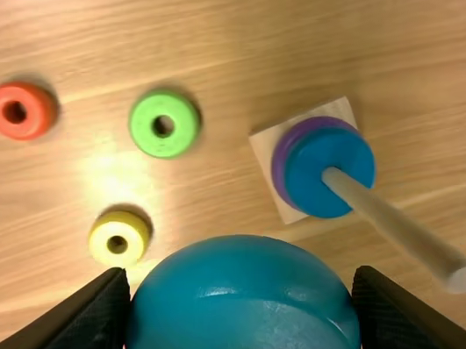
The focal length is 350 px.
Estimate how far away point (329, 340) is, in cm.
7.4
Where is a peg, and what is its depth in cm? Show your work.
Position in the image: (402, 232)
Edges: (388, 239), (407, 217)
Apparent span = √((407 - 388)² + (239 - 217)²) = 29 px
Real span ≈ 1.3 cm
Distance from the camera = focal length · real span / apparent span = 350 · 1.3 / 29 = 15.7 cm
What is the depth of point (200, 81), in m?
0.27
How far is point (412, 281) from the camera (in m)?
0.35
